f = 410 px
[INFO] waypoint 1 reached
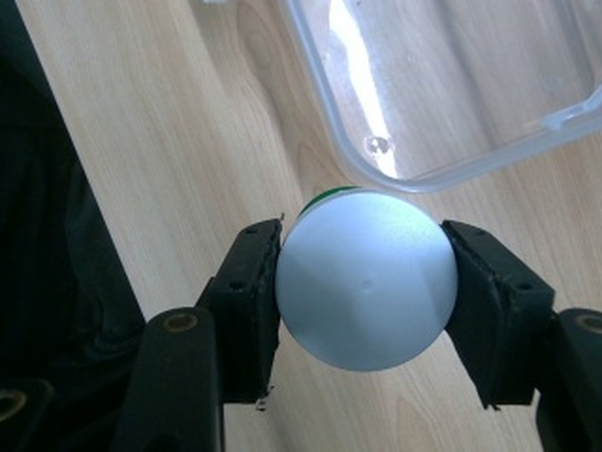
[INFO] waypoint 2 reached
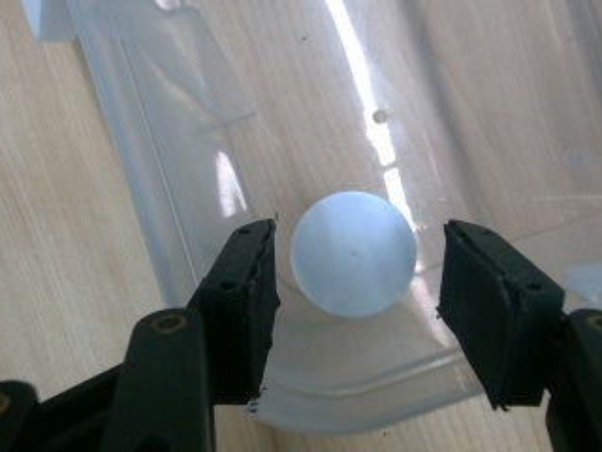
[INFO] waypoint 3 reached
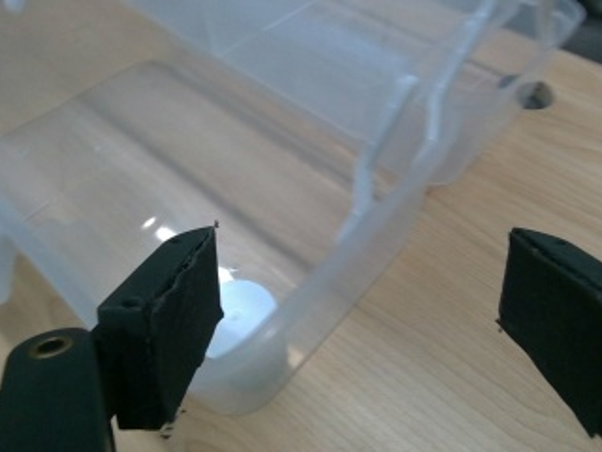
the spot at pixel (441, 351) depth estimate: 23.3 cm.
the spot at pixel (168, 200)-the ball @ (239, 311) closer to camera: The ball @ (239, 311).
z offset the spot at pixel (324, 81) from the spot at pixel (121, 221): 7.9 cm.
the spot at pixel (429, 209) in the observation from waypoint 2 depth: 18.3 cm.
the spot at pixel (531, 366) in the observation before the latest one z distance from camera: 7.0 cm.
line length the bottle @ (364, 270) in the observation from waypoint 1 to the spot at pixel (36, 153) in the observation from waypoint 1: 32.5 cm.
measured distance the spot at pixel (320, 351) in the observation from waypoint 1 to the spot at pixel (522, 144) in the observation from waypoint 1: 23.3 cm.
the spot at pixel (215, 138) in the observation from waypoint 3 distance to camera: 33.4 cm.
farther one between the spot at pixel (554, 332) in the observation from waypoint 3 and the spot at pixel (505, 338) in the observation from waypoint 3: The spot at pixel (505, 338) in the observation from waypoint 3.
